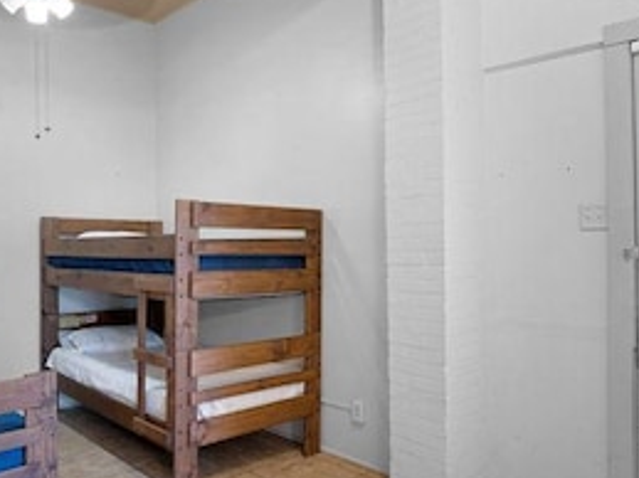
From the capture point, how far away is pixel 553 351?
2.65m

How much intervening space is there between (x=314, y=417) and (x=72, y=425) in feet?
5.92

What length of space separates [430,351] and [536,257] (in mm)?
655

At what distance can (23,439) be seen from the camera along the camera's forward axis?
2.20m

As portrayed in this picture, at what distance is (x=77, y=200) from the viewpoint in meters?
4.31

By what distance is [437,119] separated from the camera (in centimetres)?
263

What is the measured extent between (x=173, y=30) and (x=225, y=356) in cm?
299

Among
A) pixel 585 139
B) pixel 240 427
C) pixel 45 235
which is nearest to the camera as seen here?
pixel 585 139

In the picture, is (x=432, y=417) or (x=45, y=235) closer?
(x=432, y=417)

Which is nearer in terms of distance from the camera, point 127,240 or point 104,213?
point 127,240

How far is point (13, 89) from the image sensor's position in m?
3.96

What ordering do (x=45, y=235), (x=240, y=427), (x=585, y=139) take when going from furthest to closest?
(x=45, y=235), (x=240, y=427), (x=585, y=139)

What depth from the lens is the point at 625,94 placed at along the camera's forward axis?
7.91ft

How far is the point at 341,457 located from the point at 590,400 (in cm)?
147

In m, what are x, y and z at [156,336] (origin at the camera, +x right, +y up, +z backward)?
(-1.22, -0.71, -4.04)

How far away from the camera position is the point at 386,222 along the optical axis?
2940 millimetres

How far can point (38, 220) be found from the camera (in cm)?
410

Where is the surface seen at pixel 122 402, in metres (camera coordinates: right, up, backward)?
(-1.17, -0.95, -3.20)

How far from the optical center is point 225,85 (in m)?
4.16

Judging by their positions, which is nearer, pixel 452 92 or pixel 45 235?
pixel 452 92

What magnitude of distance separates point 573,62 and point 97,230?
3.43 meters

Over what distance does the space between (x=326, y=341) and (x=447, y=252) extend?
1.17m

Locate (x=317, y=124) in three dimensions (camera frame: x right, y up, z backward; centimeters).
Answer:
(-4, 73, -356)
